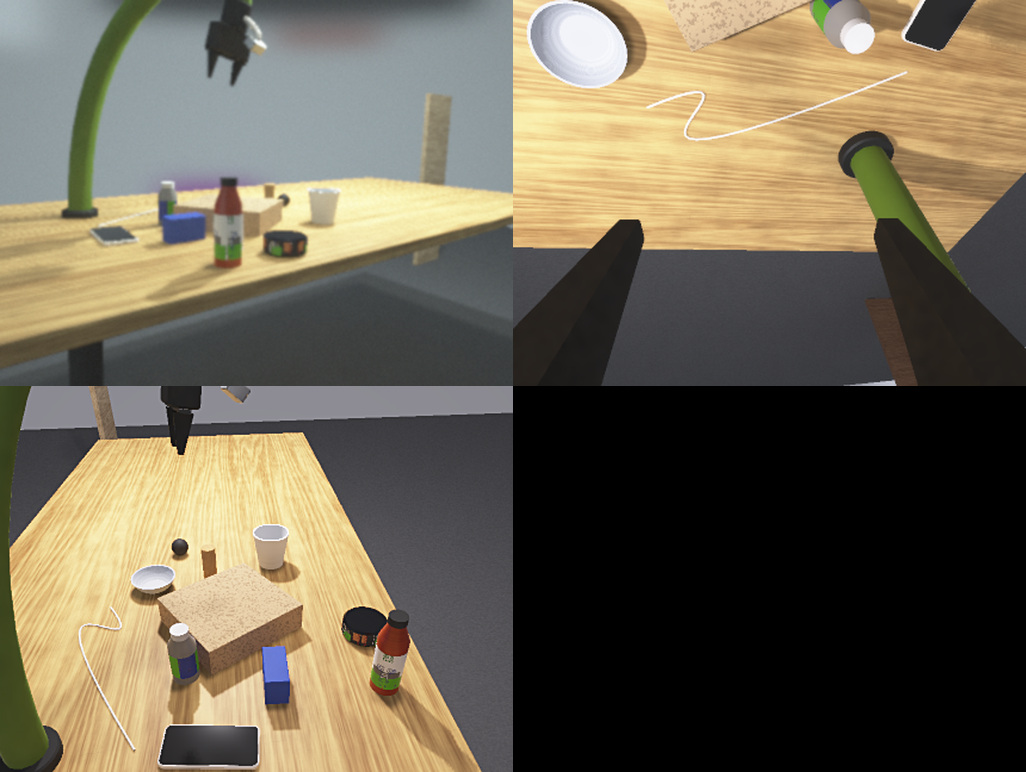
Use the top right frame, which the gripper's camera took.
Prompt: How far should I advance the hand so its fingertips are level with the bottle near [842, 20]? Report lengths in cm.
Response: 27.9 centimetres

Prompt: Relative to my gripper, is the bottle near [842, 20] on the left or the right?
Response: right

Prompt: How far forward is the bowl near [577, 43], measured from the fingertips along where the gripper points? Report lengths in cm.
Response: 32.9 centimetres

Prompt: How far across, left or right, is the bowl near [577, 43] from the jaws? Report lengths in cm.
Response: left 20.7 centimetres

